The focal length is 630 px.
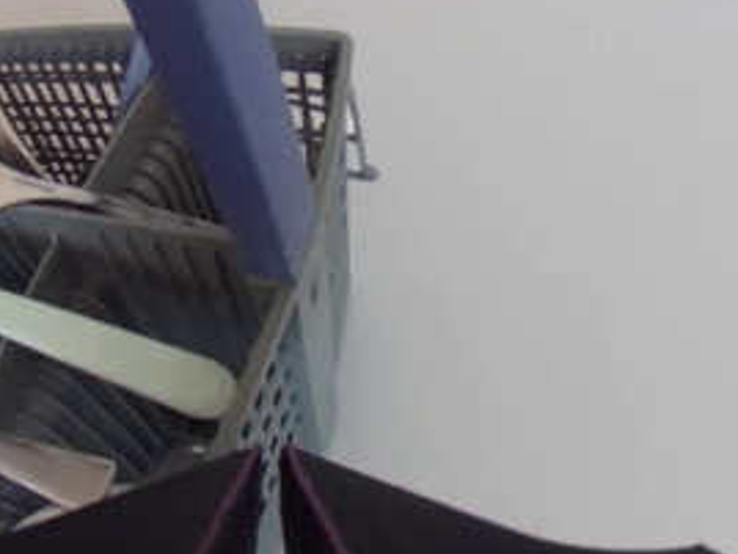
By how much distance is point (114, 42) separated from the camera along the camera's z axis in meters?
0.214

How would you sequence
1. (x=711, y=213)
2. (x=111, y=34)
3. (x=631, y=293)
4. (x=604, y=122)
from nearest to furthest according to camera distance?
(x=111, y=34) < (x=631, y=293) < (x=711, y=213) < (x=604, y=122)

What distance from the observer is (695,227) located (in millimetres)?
278

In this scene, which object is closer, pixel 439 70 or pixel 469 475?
pixel 469 475

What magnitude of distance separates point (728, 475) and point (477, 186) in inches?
6.72

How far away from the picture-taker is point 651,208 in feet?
0.932

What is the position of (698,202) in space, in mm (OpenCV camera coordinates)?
(169, -38, 287)

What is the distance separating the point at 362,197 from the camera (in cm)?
28.6

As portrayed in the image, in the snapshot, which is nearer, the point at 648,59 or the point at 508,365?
the point at 508,365

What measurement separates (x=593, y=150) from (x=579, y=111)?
0.030 meters

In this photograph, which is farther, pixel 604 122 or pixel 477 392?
pixel 604 122

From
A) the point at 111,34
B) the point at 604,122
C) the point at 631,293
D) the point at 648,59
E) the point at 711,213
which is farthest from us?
the point at 648,59

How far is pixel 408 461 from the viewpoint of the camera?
21.8cm

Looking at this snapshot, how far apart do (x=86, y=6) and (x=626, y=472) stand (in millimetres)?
448

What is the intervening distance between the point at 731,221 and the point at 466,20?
7.85 inches

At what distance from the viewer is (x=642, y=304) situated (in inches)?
10.01

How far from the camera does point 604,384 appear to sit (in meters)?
0.234

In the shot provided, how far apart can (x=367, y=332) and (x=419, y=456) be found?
2.15 inches

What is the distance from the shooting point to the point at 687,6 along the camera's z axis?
0.393 m

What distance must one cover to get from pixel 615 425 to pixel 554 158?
0.138m

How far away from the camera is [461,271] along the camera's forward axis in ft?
0.865

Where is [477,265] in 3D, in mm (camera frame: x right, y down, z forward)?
(47, -5, 265)

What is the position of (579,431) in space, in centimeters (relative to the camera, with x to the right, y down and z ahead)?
(8.1, 5.7, 22.4)
